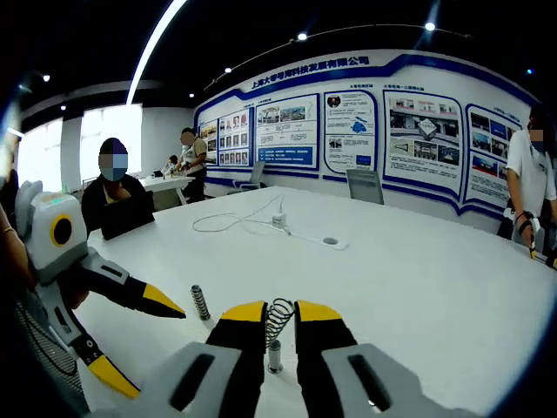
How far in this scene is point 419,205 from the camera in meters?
1.613

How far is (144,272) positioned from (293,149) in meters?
2.471

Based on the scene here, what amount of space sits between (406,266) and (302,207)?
20.67 inches

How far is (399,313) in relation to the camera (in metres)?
0.214

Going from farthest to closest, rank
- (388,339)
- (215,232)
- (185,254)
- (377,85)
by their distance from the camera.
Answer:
(377,85), (215,232), (185,254), (388,339)

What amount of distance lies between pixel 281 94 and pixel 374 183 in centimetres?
194.7

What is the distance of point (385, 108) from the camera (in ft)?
5.061

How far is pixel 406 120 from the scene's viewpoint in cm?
144.6

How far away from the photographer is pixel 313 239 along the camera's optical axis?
488mm

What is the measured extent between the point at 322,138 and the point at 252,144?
1307 mm

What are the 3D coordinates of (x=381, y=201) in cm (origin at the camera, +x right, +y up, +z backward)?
(90.1, 12.6, -147.5)

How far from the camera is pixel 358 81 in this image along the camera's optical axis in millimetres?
1619

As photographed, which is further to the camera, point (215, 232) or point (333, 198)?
point (333, 198)

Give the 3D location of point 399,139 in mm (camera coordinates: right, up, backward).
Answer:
(1277, 825, -1571)

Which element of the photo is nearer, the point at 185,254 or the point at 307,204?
the point at 185,254

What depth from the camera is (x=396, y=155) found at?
5.403ft

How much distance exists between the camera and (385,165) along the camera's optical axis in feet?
5.777
